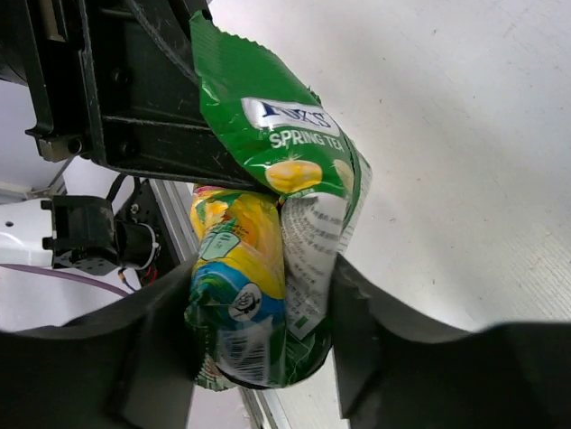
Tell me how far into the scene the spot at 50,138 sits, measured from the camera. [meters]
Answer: 0.145 m
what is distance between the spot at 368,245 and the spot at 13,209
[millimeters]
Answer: 369 mm
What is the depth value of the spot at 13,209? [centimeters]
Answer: 36.7 cm
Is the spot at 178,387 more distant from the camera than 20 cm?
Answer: no
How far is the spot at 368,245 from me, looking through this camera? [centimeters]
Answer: 34.5 cm
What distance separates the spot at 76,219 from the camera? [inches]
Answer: 15.5 in
